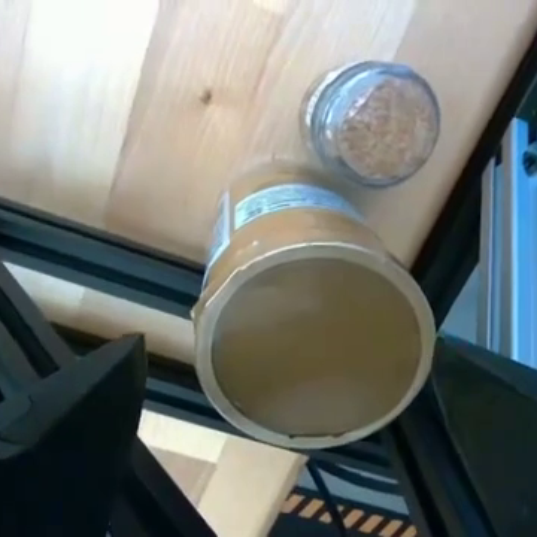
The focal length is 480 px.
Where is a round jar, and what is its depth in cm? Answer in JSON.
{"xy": [372, 121], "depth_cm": 15.1}
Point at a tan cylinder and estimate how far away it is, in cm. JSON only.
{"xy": [312, 322], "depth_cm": 11.7}
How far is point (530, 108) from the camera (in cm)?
19.9
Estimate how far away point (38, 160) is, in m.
0.213
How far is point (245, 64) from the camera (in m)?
0.198
